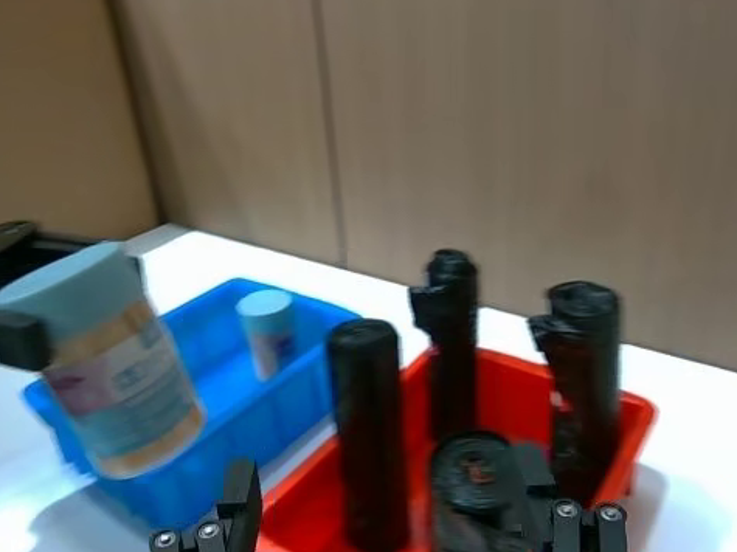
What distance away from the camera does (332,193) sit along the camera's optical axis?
2.529 feet

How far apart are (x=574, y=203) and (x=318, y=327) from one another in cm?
27.3

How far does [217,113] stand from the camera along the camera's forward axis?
83.1 cm

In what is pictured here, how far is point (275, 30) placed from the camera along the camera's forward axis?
71.5 centimetres

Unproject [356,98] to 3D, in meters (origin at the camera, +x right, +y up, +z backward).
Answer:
(-0.014, 0.201, -0.691)

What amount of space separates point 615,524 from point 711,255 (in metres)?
0.475

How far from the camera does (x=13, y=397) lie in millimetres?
601

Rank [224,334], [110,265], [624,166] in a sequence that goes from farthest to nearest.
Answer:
[224,334], [624,166], [110,265]

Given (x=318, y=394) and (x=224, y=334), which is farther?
(x=224, y=334)

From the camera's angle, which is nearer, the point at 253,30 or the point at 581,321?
the point at 581,321

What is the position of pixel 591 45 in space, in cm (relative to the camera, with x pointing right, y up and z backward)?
(19.2, 19.8, -52.1)

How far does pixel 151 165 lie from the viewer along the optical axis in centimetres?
96.6

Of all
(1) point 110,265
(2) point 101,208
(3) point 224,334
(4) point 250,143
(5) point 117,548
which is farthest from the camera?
(2) point 101,208

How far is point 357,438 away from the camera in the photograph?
0.363m

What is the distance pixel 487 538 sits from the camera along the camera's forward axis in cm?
22.9

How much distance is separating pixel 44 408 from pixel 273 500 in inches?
8.38

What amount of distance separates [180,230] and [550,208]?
0.605m

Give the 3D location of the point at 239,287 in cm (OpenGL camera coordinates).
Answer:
(-13.4, -1.2, -63.6)

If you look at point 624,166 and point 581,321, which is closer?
point 581,321

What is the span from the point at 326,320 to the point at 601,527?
1.483ft

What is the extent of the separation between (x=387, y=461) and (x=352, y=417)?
0.039m

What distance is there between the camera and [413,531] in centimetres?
41.9

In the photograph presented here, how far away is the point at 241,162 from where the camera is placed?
84.6 cm
